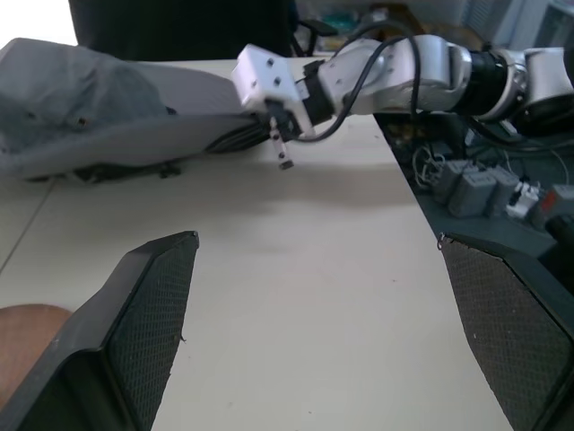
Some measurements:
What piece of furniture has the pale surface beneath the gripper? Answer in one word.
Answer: Table
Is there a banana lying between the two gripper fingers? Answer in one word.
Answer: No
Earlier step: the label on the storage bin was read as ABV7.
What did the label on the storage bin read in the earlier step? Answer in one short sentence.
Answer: The storage bin label read ABV7.
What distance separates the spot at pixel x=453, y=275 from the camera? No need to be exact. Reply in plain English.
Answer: Depth: 9 cm.
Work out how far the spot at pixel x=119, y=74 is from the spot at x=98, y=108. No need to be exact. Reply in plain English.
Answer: About 4 cm.
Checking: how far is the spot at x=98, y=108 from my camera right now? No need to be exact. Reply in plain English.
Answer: About 32 cm.
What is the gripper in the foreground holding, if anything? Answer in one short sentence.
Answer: The gripper is not holding anything.
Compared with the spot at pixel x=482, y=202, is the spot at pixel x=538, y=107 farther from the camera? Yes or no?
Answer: No
